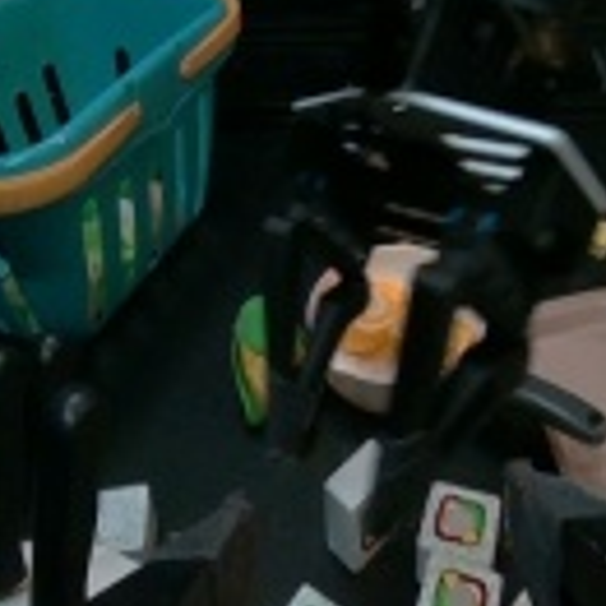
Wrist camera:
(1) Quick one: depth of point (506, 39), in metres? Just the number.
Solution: 0.259
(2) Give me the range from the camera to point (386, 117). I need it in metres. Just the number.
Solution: 0.265
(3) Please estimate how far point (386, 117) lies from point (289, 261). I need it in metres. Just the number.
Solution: 0.054
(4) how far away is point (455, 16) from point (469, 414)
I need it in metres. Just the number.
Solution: 0.105
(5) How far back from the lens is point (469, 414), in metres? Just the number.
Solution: 0.259
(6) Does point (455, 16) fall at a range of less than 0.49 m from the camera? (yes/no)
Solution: Yes.
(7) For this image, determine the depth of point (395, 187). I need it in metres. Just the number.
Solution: 0.282
